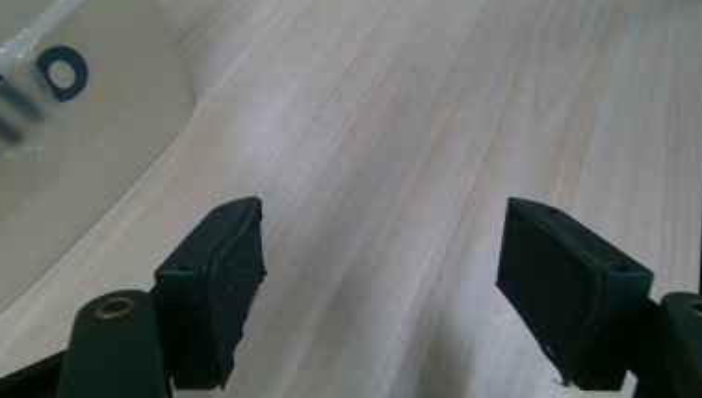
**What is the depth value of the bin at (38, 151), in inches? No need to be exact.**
4 in

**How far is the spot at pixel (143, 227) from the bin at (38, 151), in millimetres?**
42 mm

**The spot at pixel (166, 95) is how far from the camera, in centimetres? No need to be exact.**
15 cm

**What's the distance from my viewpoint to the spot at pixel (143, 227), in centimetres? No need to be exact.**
14 cm

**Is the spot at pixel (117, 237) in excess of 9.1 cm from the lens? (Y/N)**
Y

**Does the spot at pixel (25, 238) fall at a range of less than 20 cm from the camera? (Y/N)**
Y

